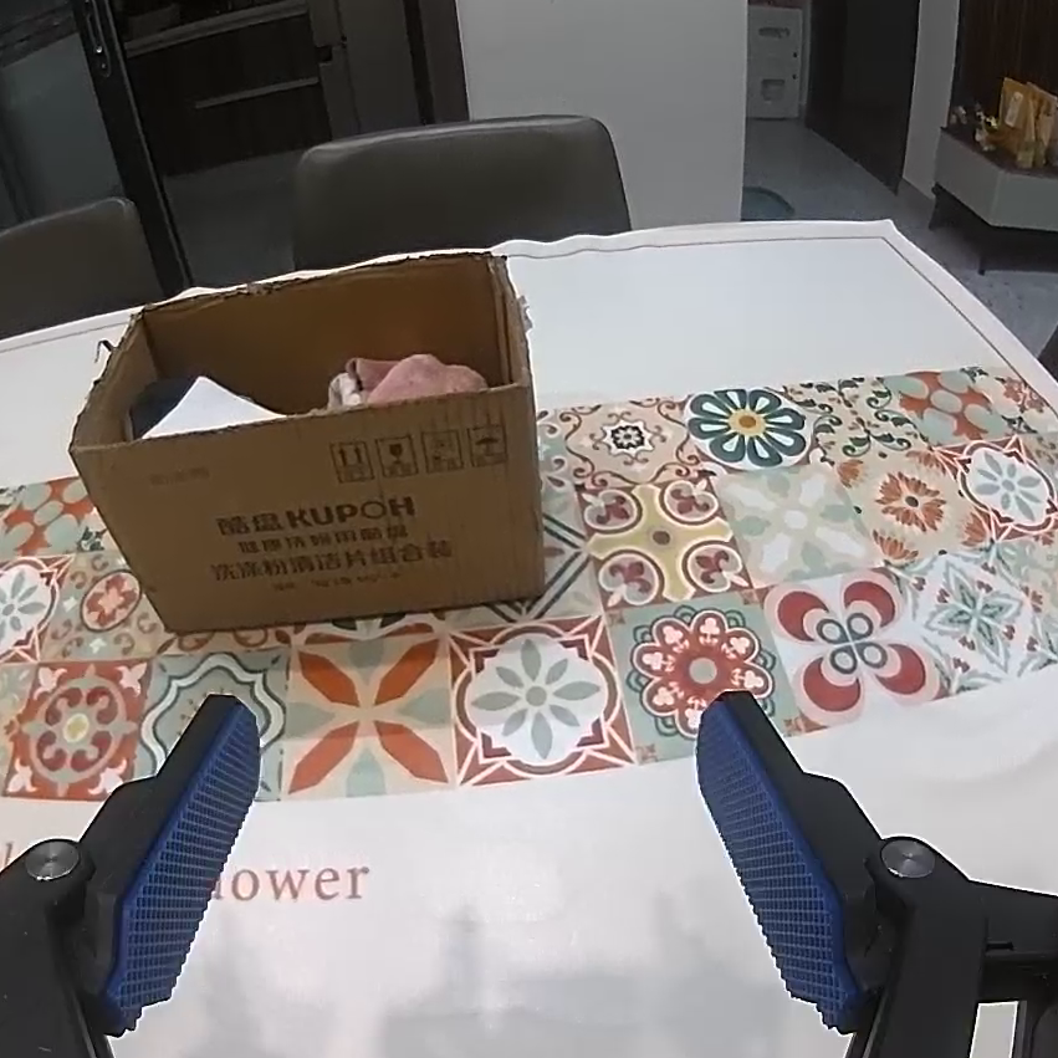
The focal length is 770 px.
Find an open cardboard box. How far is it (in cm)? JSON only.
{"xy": [327, 516], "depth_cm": 38.4}
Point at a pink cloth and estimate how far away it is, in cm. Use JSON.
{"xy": [410, 377], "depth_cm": 44.0}
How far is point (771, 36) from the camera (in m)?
3.032
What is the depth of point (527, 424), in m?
0.354
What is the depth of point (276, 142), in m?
3.276
